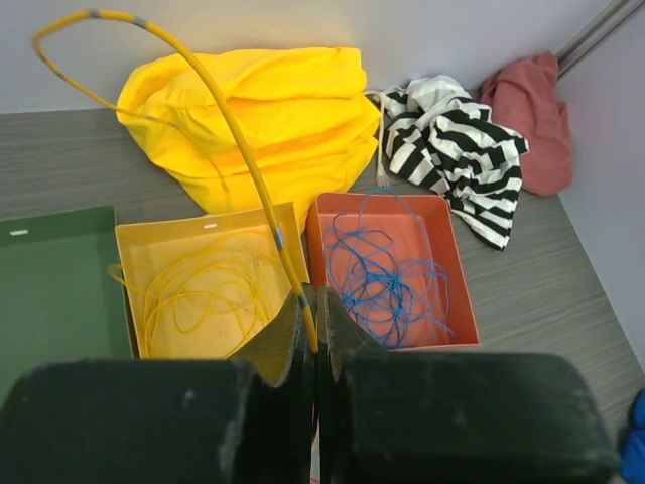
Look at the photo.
**Work out how far pixel x=49, y=92 is from the camera's viewpoint. Use centimeters. Tell me briefly.**
Pixel x=49, y=92 lies at roughly 45.1 cm from the camera.

**What's the range from the camera to pixel x=328, y=247 in centimeters? Tell me briefly.**
Relative to the camera, pixel x=328, y=247 sits at a depth of 51.7 cm.

**Please tell me the depth of pixel x=569, y=270 as seen from the camera. Use centimeters. Tell me briefly.**
In camera coordinates, pixel x=569, y=270 has a depth of 62.5 cm.

**How far away from the viewer does pixel x=68, y=65 sit in centimeters? Tell me briefly.**
The distance from the camera to pixel x=68, y=65 is 42.4 cm.

